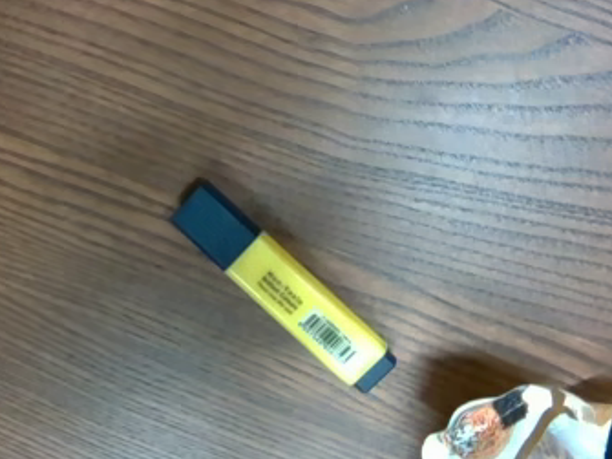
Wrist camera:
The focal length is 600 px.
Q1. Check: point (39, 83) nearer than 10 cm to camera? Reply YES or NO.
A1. NO.

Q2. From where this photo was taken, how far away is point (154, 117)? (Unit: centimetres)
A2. 25.8

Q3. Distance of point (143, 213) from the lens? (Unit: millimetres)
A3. 264

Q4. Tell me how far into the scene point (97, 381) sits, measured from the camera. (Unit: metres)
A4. 0.277

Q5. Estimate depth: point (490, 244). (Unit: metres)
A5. 0.268

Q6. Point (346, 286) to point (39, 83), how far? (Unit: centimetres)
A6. 16.6

